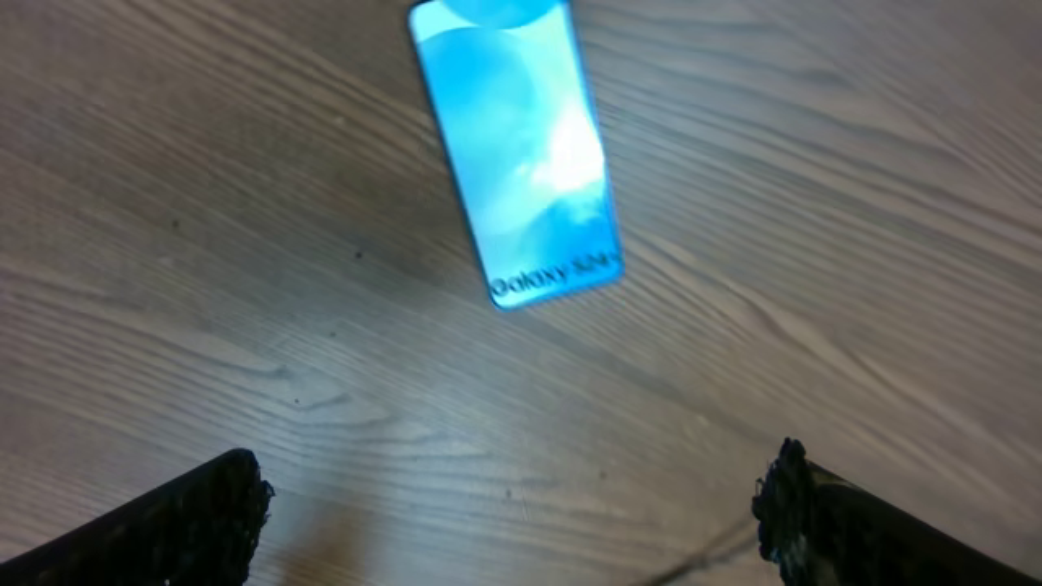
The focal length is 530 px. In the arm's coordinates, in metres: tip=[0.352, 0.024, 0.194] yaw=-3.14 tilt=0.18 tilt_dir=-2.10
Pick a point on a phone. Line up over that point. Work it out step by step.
Phone: at (497, 49)
Spot straight below the gripper: (487, 250)
Gap right in the image ≈ 0.005 m
Gap up in the image ≈ 0.097 m
Image right, in the arm's axes = (cos(yaw), sin(yaw)) = (cos(-3.14), sin(-3.14)) = (-1.000, -0.002)
Image up, in the arm's axes = (-sin(yaw), cos(yaw)) = (0.002, -1.000)
Move = gap right × image right + gap up × image up = 0.005 × (-1.000, -0.002) + 0.097 × (0.002, -1.000) = (-0.005, -0.097) m
Goal = tip + move = (0.352, 0.024) + (-0.005, -0.097) = (0.347, -0.073) m
Length of the move = √((-0.005)² + (-0.097)²) = 0.097 m
Lined up to begin with (within 0.02 m)? 0.097 ≥ 0.02, so no
